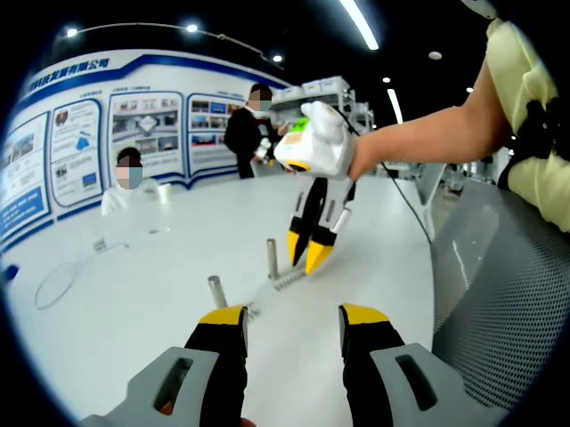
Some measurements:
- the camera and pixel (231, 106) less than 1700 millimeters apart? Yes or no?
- no
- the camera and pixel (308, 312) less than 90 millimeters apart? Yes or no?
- no
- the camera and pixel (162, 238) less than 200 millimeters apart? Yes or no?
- no
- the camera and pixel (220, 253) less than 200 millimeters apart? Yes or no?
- no
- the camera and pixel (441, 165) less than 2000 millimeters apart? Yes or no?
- yes
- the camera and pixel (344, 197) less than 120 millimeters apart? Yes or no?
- no
